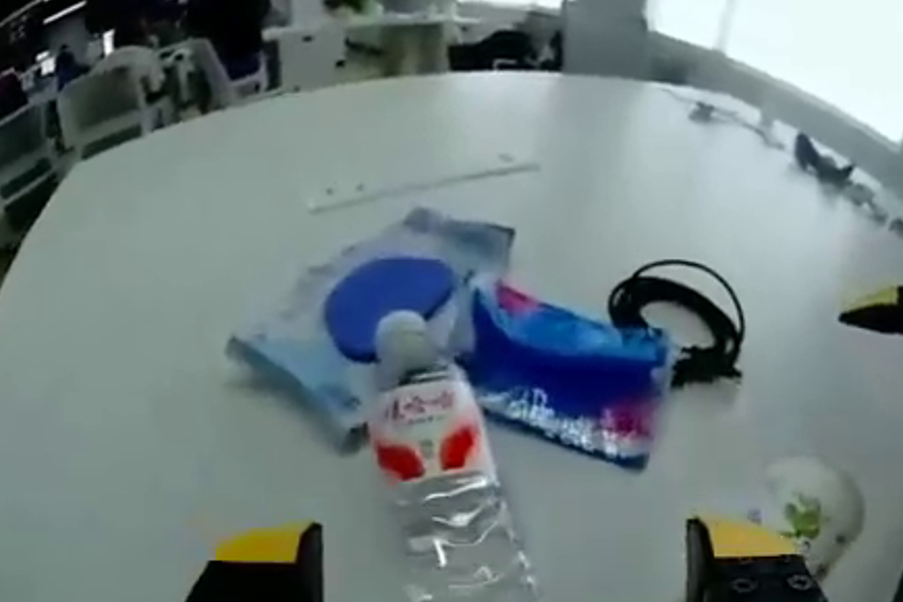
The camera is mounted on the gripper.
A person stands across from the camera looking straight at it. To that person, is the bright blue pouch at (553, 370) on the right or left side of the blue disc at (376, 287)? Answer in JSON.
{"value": "left"}
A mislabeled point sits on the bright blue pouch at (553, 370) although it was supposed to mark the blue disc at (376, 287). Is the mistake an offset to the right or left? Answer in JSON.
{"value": "right"}
